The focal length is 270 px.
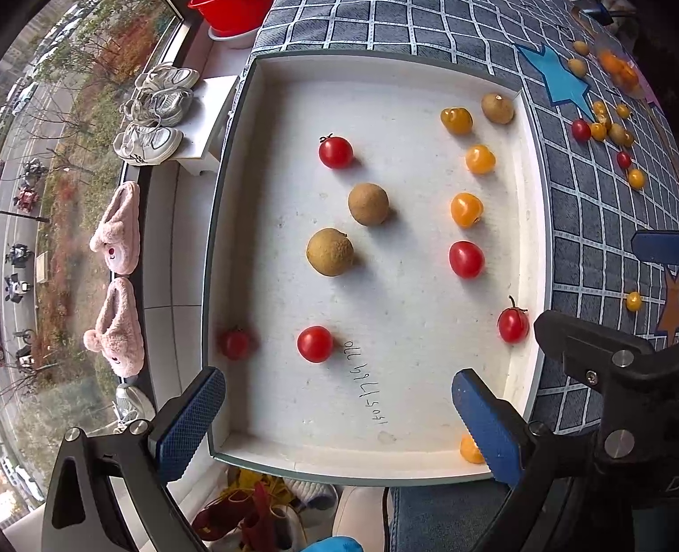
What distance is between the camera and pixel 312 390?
0.168 meters

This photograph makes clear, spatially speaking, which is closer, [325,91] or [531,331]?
[531,331]

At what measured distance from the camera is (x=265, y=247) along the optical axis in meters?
0.174

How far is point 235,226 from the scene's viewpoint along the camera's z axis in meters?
0.170

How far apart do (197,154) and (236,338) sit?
0.607 metres

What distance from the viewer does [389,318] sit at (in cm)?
16.8

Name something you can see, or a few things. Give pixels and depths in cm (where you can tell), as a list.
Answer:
- shallow white tray [527, 253]: 15.8 cm
- red basin [232, 7]

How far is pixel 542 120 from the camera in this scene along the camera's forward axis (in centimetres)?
17.1

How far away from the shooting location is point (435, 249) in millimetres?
169

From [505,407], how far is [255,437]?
0.171 metres

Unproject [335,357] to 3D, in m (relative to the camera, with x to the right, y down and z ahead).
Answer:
(-0.002, 0.051, 0.168)

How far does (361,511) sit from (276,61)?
0.480 metres

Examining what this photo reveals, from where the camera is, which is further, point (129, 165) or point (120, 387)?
point (129, 165)

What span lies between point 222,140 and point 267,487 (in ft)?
3.406

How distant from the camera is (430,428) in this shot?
163 millimetres

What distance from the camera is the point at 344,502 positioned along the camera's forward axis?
276mm

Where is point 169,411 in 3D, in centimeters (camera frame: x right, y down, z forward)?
(-5.6, 4.3, 6.8)

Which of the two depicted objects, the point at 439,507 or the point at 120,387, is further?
the point at 120,387
